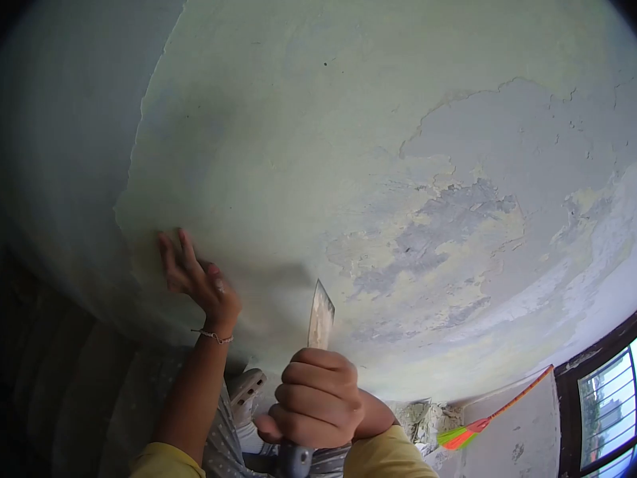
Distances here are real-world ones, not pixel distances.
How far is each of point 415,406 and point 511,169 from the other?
0.954 meters

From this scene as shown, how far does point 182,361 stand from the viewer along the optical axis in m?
0.330

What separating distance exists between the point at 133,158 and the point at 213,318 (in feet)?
0.850

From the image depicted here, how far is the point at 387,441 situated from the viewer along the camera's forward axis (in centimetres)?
25.6

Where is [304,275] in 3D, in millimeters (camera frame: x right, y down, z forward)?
(-17, 46, 304)

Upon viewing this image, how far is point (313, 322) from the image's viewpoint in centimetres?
22.1

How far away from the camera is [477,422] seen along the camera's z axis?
1.997ft

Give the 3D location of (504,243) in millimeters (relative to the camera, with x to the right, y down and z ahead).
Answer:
(211, 4, 219)

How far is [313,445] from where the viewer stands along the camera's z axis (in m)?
0.128

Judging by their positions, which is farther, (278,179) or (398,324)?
(398,324)

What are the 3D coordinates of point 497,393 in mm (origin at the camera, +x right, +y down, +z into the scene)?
(839, 718, 742)

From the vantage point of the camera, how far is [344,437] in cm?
13.8

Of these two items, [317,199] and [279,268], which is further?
[279,268]

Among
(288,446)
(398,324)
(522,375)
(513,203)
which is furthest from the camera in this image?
(522,375)

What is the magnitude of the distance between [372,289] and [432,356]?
0.949ft

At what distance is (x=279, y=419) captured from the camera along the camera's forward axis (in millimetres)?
132

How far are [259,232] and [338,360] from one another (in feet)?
0.523

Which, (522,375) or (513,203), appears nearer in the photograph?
(513,203)

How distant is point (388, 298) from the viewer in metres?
0.312

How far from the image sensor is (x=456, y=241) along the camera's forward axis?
23.2 cm

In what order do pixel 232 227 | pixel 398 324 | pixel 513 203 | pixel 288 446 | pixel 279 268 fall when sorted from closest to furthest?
pixel 288 446 < pixel 513 203 < pixel 232 227 < pixel 279 268 < pixel 398 324

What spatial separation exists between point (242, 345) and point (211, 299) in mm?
248

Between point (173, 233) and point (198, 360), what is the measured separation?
20.8cm
